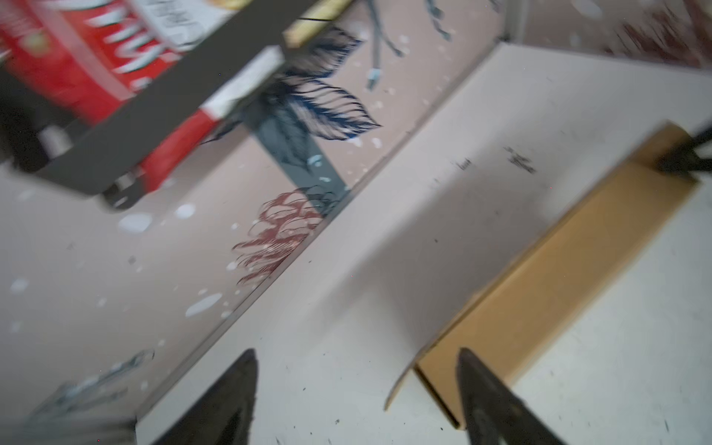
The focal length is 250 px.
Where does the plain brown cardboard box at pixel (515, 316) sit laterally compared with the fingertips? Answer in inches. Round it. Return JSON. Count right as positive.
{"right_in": 5}
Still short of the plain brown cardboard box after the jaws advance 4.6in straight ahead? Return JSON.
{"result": false}
